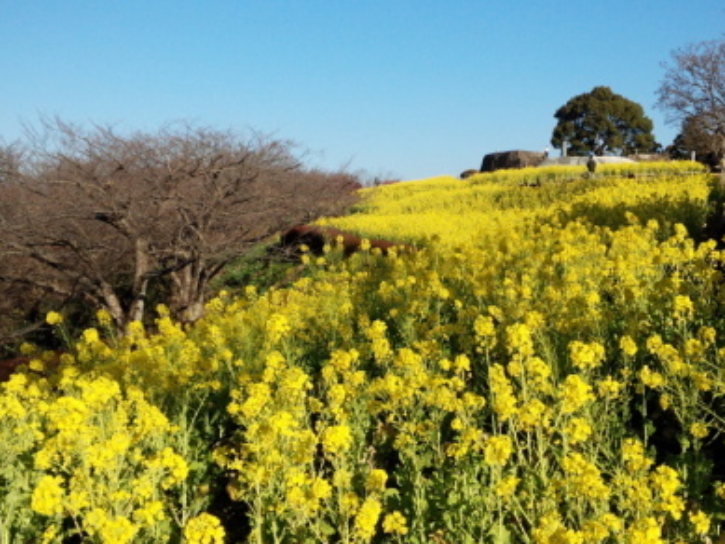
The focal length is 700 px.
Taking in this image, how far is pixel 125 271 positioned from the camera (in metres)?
10.6

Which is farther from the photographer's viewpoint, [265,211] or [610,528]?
[265,211]

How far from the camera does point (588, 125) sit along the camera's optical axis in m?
67.4

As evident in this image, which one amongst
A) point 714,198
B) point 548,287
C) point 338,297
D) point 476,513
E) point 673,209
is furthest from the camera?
point 714,198

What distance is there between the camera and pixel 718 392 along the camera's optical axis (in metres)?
3.44

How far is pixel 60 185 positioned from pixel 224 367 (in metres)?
6.10

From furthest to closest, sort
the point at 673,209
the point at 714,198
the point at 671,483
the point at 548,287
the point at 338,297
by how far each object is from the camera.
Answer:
the point at 714,198, the point at 673,209, the point at 338,297, the point at 548,287, the point at 671,483

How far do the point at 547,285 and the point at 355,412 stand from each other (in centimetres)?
255

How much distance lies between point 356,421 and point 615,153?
67.4 meters

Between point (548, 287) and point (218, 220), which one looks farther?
point (218, 220)

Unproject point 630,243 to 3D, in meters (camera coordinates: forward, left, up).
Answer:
(6.60, -2.58, 0.28)

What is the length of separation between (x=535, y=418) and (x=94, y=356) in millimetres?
5130

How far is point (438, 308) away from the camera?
19.3ft

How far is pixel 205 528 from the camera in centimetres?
242

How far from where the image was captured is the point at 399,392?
351 centimetres

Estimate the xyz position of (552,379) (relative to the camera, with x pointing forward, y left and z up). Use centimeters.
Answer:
(397, -109, -61)

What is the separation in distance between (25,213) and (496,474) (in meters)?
8.90

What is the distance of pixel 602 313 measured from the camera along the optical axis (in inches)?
193

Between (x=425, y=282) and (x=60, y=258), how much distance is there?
6434 millimetres

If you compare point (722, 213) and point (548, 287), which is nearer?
point (548, 287)

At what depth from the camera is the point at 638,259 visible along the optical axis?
6.05 m

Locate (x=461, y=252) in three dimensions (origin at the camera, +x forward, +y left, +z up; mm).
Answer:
(8150, -1158, 229)

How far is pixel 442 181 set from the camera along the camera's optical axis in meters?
33.7
